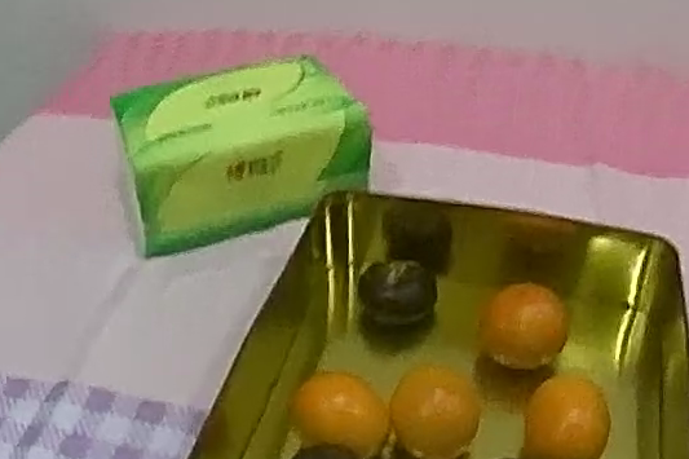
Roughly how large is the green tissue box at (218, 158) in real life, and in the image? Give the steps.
Real size ≈ 13.4 cm
Endpoints: (127, 176), (369, 129)
Size in the image = √((369 − 127)² + (176 − 129)²) = 247 px
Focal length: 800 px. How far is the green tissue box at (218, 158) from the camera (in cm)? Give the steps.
Distance from the camera = focal length × real size / size in the image = 800 × 13.4 / 247 = 43.4 cm
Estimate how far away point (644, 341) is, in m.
0.354
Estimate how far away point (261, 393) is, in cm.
33.6
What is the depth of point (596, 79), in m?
0.553
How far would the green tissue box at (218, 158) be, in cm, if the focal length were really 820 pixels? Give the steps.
Distance from the camera = focal length × real size / size in the image = 820 × 13.4 / 247 = 44.5 cm
